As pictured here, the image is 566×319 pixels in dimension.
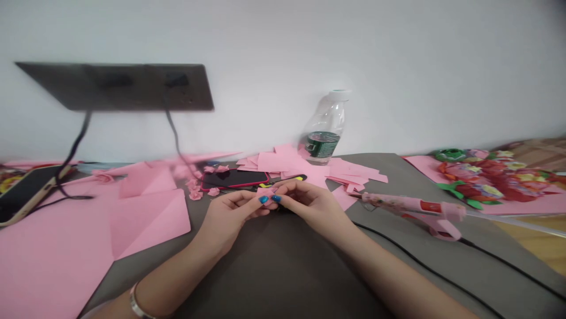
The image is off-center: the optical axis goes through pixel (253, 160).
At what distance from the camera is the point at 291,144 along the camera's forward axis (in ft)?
1.143

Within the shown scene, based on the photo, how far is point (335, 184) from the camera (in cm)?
30.4

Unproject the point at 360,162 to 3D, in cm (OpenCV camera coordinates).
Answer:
(28.2, 0.7, 36.3)

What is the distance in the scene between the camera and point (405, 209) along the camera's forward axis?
20.8cm

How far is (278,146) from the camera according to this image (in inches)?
13.87

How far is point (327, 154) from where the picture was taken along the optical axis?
296 millimetres

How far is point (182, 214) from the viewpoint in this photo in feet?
0.808

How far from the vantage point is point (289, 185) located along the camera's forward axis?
8.39 inches

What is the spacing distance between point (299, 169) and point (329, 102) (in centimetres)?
18.3

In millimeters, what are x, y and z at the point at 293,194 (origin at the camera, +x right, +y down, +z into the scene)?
(74, 83, 252)

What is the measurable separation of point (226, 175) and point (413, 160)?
1.696 ft

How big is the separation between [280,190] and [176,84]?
0.268 meters

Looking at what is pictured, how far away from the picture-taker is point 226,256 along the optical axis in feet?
0.665

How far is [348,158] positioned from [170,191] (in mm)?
452

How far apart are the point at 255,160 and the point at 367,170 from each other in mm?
274

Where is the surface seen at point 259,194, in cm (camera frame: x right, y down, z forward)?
(0.9, 6.6, 20.3)

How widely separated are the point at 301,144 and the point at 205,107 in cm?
23.6

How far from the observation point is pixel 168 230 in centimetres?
22.3
